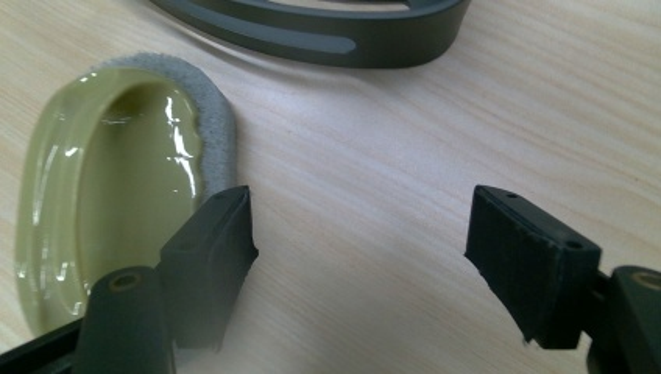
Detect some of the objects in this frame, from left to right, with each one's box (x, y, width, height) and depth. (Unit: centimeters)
black plastic object: [72, 266, 103, 108], 6.6 cm
black plastic object: [151, 0, 318, 69], 13.4 cm
black plastic object: [466, 185, 134, 164], 8.7 cm

